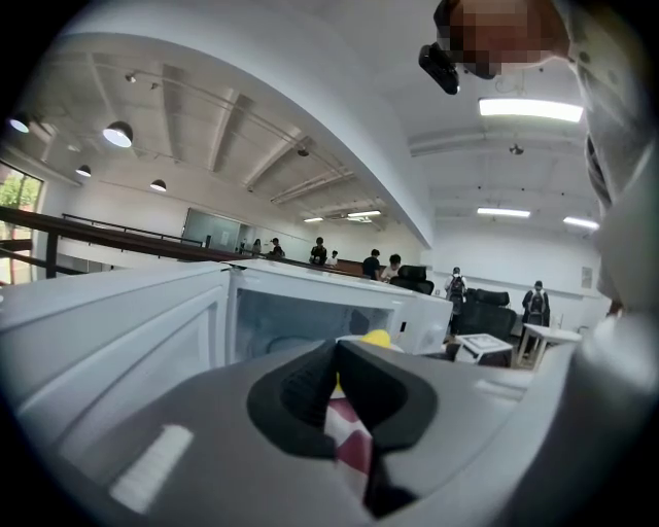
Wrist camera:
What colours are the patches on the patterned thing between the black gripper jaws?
Dark red and white
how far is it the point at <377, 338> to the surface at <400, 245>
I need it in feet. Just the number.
16.1
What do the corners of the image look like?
Dark and rounded off
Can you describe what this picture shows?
A wide-angle view from a gripper with black jaws shows an open white box-like object in front of it, with several people standing or sitting further back in a large white room.
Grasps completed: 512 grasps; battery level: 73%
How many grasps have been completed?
512 grasps have been completed.
